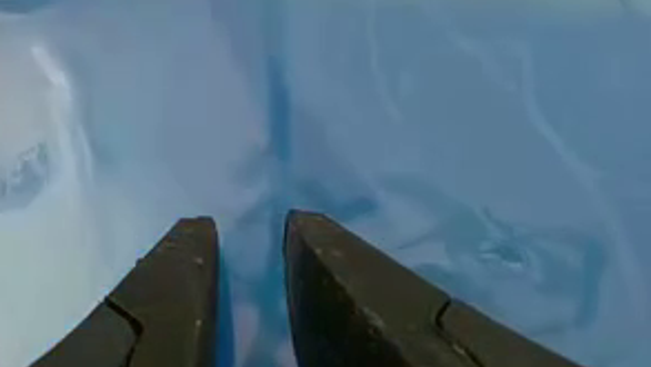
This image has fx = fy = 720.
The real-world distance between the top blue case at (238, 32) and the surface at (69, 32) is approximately 3.6 cm.
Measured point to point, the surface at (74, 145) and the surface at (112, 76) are 1.6 cm apart.
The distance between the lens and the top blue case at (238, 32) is 14.5 cm.
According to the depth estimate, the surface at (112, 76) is 14.1 cm from the camera.
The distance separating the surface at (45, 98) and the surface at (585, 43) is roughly 10.6 cm.
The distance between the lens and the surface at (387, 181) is 13.6 cm.
